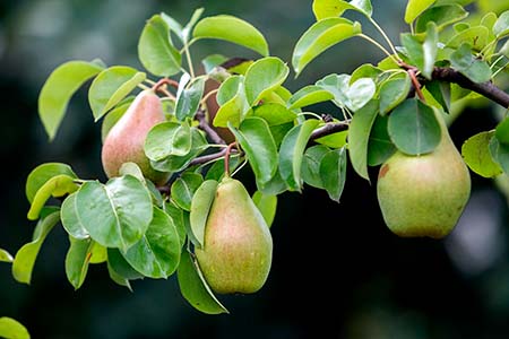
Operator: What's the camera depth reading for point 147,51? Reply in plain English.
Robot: About 1425 millimeters from the camera.
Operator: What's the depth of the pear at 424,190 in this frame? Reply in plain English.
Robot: Roughly 1089 millimeters.
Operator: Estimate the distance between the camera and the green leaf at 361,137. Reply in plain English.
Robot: Its depth is about 1102 millimeters.
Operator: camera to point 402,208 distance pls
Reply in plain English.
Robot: I'd estimate 1097 millimeters.
